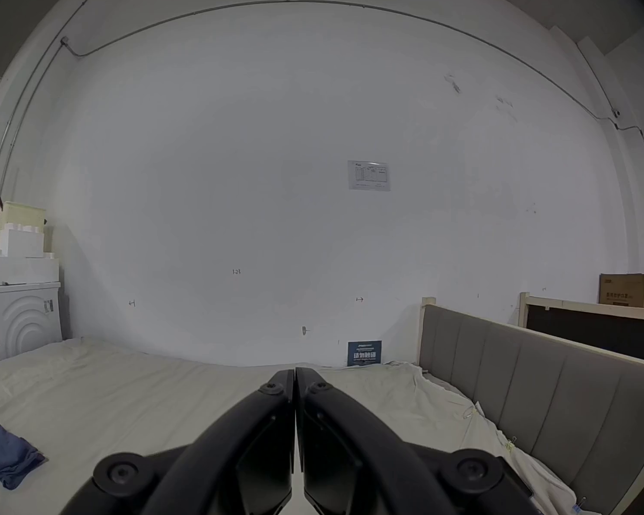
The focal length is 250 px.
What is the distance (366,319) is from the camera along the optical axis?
1.195 meters

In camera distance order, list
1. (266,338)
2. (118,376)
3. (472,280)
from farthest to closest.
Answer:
(472,280) > (266,338) > (118,376)

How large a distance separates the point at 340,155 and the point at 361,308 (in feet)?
2.621

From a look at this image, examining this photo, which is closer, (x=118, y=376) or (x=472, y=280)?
(x=118, y=376)

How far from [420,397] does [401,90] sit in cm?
164.9

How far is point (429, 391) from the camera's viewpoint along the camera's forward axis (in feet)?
2.517

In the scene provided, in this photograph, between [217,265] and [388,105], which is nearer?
[217,265]

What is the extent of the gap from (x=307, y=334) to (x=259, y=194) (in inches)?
29.09

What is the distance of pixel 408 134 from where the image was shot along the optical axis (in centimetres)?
126.8

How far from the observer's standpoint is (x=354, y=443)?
0.180 feet

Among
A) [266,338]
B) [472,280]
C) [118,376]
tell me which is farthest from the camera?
[472,280]

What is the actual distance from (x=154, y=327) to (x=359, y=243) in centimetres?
118.5

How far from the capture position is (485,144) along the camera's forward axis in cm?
130.7

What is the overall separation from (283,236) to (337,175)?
0.425 m

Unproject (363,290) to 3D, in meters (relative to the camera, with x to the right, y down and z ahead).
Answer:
(0.205, 0.161, 1.202)

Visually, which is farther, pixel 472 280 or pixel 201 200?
pixel 472 280

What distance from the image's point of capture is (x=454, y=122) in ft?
4.255

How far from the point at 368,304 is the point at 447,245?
55.1 cm

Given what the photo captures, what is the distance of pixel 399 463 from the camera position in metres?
0.045

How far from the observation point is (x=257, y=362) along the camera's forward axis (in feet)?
3.713

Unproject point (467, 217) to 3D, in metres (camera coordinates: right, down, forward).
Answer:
(0.853, -0.236, 1.273)

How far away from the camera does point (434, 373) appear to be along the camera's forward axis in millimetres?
911

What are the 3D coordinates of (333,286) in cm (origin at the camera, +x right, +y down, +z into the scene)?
(5.6, 14.3, 119.1)
